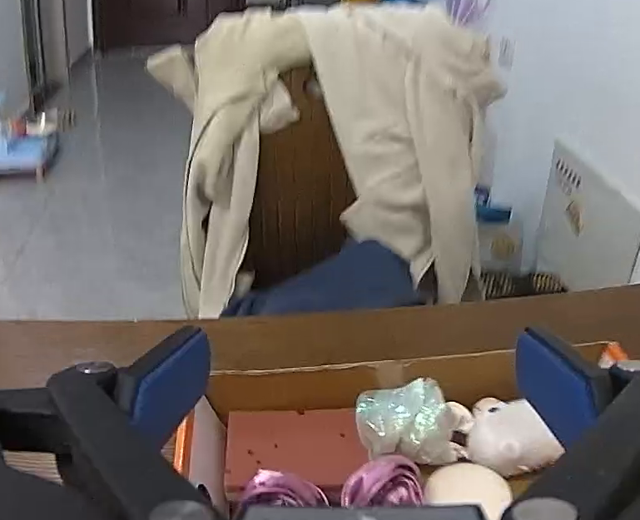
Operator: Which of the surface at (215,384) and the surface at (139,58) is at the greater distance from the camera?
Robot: surface at (139,58)
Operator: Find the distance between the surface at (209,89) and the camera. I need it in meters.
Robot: 0.98
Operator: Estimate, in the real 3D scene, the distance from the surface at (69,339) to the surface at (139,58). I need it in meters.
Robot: 4.05
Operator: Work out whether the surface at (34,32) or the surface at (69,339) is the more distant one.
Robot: surface at (34,32)
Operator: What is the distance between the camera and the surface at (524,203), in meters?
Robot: 1.67
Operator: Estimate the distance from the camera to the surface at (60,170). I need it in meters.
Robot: 2.60
